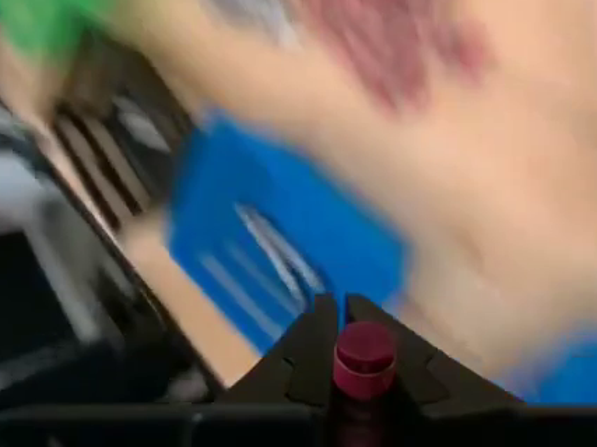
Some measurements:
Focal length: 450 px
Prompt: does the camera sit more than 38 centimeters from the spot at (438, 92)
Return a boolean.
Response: false

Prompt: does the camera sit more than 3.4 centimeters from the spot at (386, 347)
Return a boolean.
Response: true

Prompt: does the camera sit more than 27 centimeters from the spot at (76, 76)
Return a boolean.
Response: true

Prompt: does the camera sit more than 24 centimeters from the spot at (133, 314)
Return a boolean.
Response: true

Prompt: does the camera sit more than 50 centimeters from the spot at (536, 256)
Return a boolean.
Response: false

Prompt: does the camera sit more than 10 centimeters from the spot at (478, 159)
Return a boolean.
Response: true

